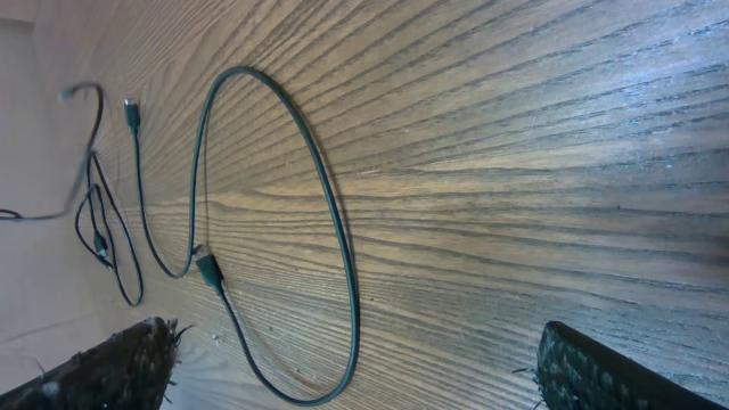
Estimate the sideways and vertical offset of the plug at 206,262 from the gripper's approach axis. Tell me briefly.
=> You'd move 13.8 centimetres to the left and 11.2 centimetres down.
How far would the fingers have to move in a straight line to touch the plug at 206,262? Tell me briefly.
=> Close to 26.8 centimetres.
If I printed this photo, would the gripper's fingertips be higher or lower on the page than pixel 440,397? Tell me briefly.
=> In the photo, the gripper's fingertips appear higher than pixel 440,397.
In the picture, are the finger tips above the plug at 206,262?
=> No.
